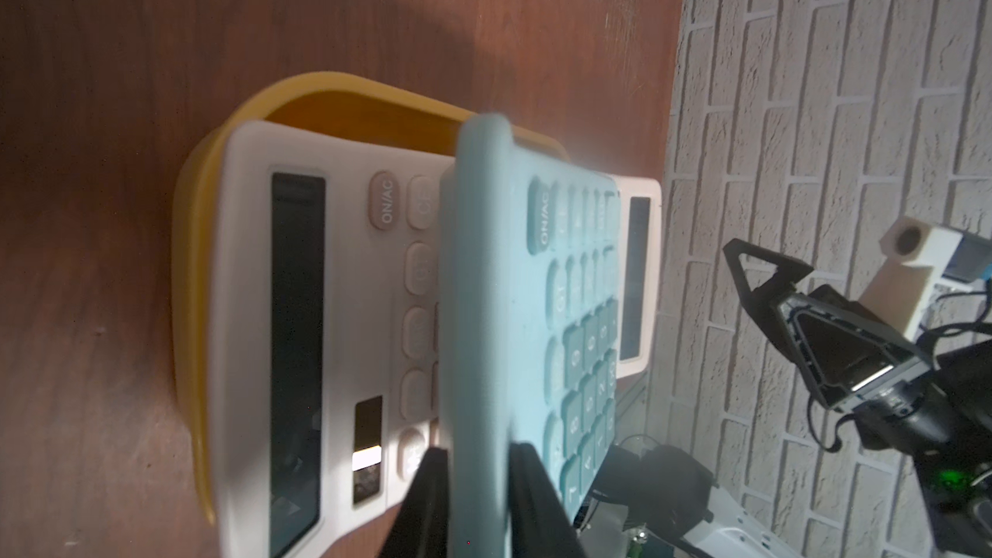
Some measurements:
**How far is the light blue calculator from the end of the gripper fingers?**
Around 57 millimeters.

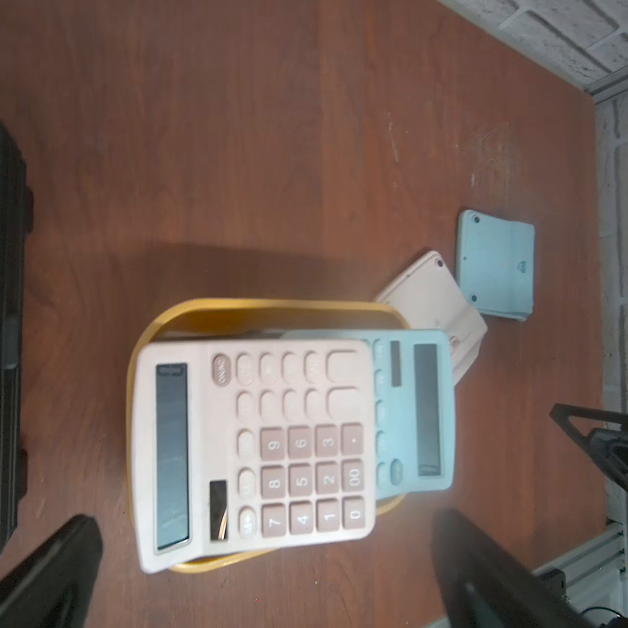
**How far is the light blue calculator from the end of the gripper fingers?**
Around 216 millimeters.

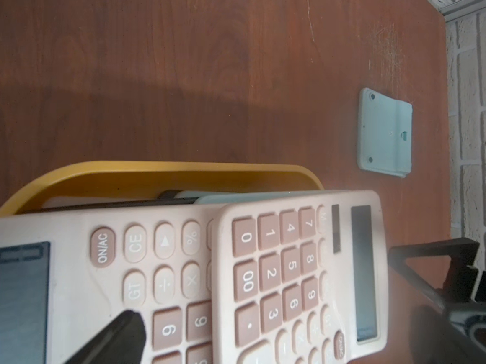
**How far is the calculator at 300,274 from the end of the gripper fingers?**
Around 84 millimeters.

